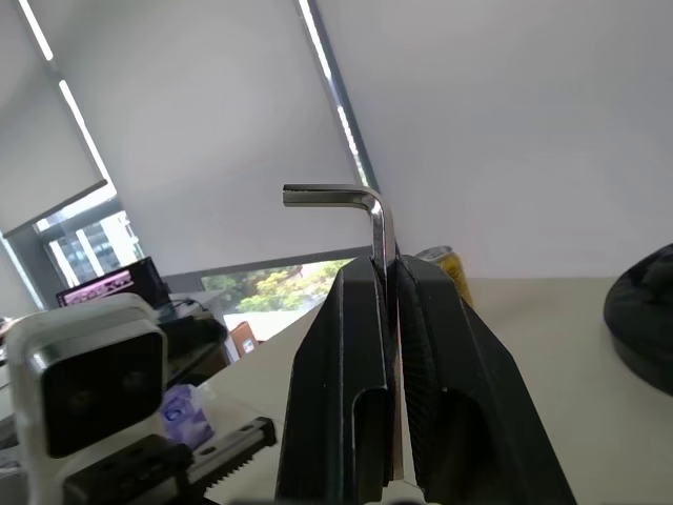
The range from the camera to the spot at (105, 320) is 15.0 cm.
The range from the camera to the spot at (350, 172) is 89.2 cm.
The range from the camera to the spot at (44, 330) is 13.8 cm.
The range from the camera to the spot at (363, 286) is 7.9 cm.
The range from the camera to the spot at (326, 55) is 84.4 cm.
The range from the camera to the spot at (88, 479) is 15.0 cm.
